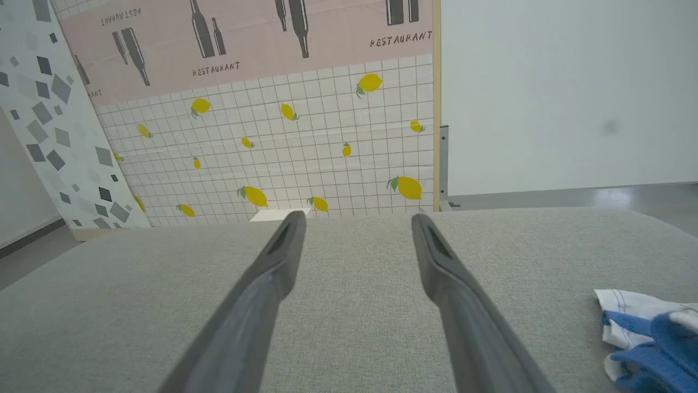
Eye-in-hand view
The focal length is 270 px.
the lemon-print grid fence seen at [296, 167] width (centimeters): 46.6
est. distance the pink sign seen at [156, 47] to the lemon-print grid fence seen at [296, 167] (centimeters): 60.7
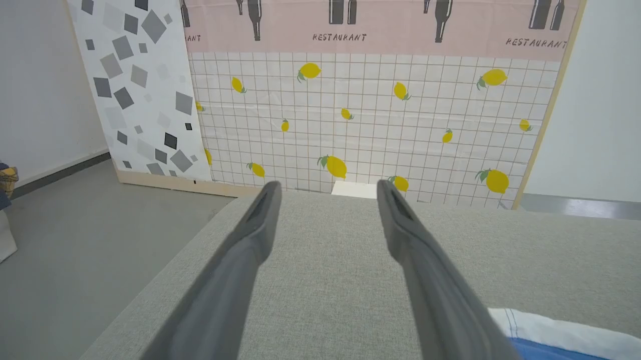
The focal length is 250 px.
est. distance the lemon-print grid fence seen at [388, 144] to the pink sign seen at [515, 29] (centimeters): 49.8
